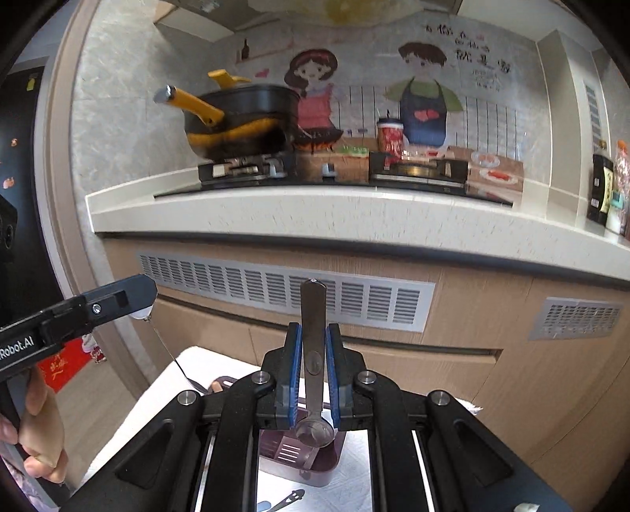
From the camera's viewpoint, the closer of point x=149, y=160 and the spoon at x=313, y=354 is the spoon at x=313, y=354.
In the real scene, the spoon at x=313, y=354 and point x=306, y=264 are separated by 21.2 cm, point to point.
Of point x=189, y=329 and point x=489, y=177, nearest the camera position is point x=189, y=329.
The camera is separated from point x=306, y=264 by 32.7 cm.
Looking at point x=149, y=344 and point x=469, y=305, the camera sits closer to point x=469, y=305.
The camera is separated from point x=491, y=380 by 31.1 cm.
